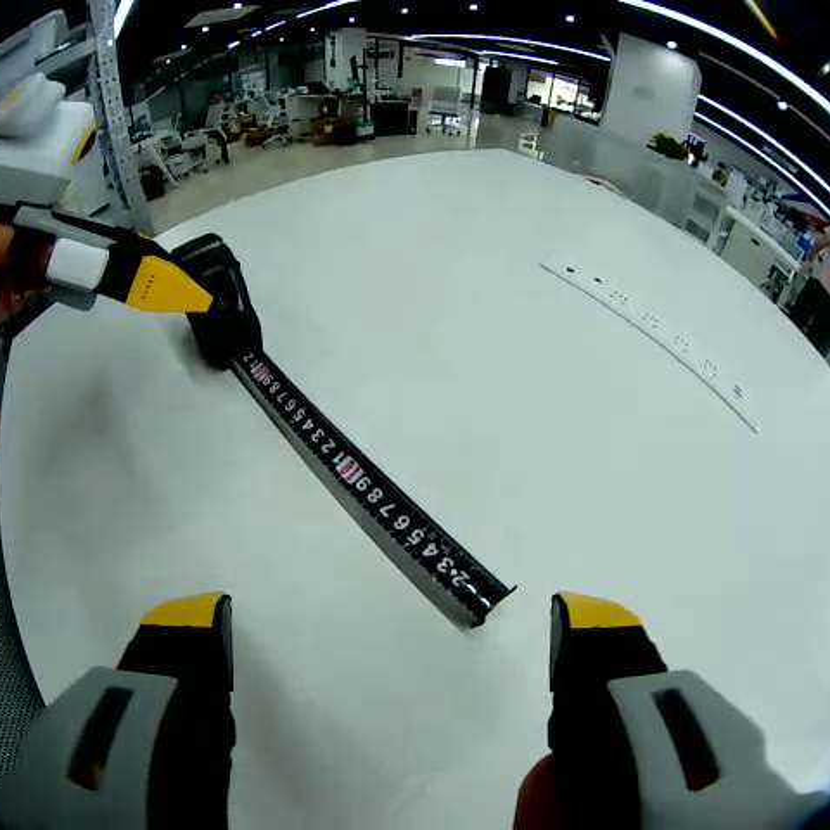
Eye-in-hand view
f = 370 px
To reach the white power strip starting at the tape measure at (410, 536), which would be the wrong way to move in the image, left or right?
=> left
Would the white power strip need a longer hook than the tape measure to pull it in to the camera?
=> yes
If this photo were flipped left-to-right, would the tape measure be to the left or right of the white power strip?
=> right
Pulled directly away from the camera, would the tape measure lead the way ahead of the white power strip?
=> no
